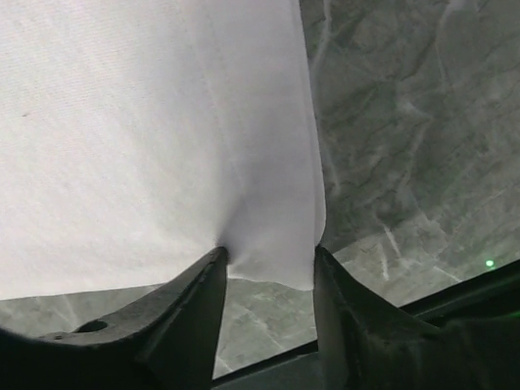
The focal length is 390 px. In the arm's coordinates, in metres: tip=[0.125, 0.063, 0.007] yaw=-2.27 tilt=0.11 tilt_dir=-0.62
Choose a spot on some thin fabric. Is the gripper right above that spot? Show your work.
Thin fabric: at (140, 136)
Where the gripper would land: (268, 255)
Error right in the image ≈ -0.036 m
Error up in the image ≈ 0.054 m
Image right, in the arm's axes = (cos(yaw), sin(yaw)) = (cos(-2.27), sin(-2.27)) = (-0.644, -0.765)
Image up, in the arm's axes = (-sin(yaw), cos(yaw)) = (0.765, -0.644)
Move = error right × image right + error up × image up = -0.036 × (-0.644, -0.765) + 0.054 × (0.765, -0.644) = (0.064, -0.007) m
New position = tip + move = (0.125, 0.063) + (0.064, -0.007) = (0.189, 0.056) m
Length of the move = √(0.064² + (-0.007)²) = 0.064 m
Lined up (within 0.02 m)? 0.064 ≥ 0.02, so no
